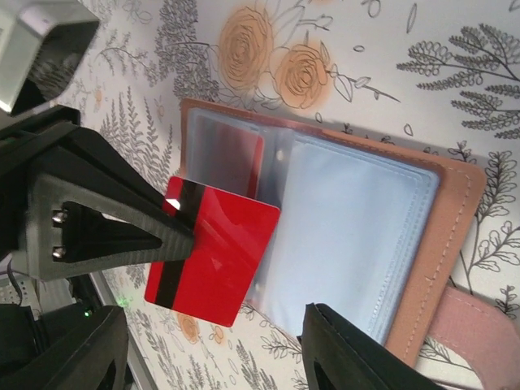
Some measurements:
Q: how much do we shift the wrist sideways to center the fingers on the card holder @ (431,199)
Measure in inches.
A: right 2.7 in
Q: Measure the sideways offset of the red card @ (197,286) from the jaws. Measure in inches.
A: left 0.5 in
Q: For the card holder @ (431,199), give the up-or-down offset from the gripper's boresight in the wrist image. Measure in inches.
A: up 0.9 in
Q: how much further forward from the gripper tips to the red card @ (197,286)
Measure in inches.
A: 3.0 in
